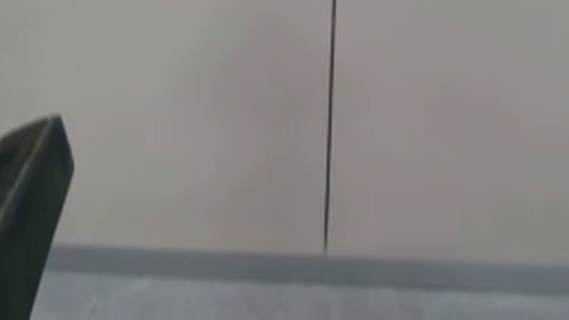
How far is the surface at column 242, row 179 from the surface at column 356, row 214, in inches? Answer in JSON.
{"answer_in": 5.6}
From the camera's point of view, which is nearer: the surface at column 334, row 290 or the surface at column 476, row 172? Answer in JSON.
{"answer": "surface at column 476, row 172"}
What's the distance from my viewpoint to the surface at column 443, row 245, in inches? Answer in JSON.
{"answer_in": 34.3}
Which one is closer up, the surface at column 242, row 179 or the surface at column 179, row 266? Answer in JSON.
{"answer": "surface at column 242, row 179"}
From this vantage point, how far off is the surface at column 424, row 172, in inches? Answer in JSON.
{"answer_in": 31.1}
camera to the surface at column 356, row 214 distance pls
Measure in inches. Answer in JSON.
{"answer_in": 33.1}
